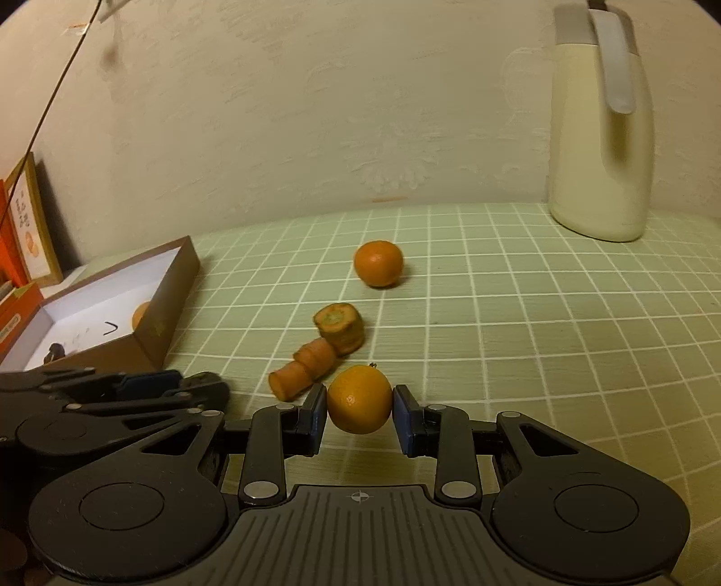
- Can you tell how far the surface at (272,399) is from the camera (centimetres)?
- 21 cm.
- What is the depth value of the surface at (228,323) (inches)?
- 12 in.
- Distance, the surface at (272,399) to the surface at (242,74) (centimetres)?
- 44 cm.
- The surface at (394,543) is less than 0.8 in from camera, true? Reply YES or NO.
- NO.
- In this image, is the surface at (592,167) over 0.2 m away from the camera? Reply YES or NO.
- YES.
